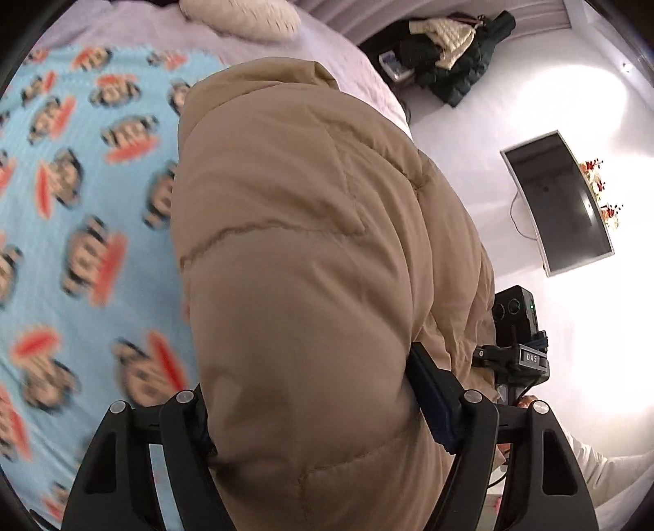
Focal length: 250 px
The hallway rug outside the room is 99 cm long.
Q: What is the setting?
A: A bedroom, on a bed
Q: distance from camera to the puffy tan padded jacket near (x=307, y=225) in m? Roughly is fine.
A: 0.09
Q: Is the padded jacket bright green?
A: No, it's tan.
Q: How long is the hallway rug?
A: The hallway rug is 99 cm long.
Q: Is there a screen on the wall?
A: Yes
